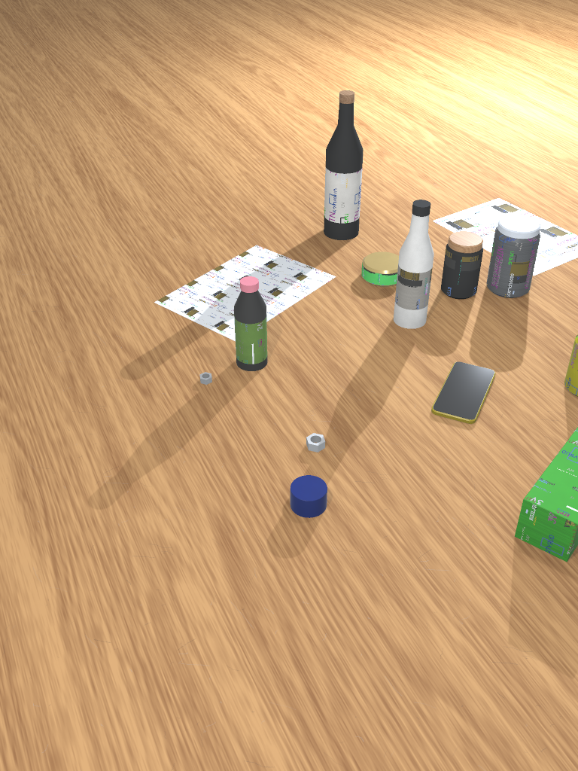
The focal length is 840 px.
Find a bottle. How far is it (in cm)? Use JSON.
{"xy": [415, 270], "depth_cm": 144.7}
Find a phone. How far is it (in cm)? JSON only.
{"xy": [463, 392], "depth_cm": 135.6}
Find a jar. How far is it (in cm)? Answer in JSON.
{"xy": [462, 265], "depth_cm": 155.1}
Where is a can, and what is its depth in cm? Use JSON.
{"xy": [380, 269], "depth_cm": 162.3}
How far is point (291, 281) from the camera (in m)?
1.652
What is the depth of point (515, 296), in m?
1.596
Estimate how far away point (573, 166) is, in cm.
211.2
